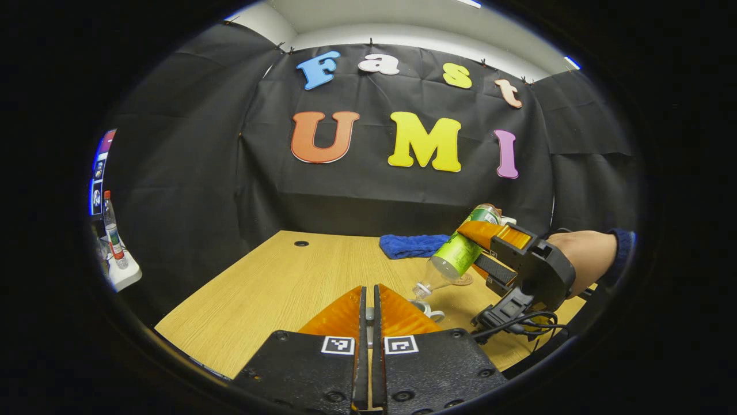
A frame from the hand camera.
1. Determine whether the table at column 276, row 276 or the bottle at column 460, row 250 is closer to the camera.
bottle
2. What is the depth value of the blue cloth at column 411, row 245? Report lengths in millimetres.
594
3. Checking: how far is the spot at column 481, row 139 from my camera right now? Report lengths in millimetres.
713
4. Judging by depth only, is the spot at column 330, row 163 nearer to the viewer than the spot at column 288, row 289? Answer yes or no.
no
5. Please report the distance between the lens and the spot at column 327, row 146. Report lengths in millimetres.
710
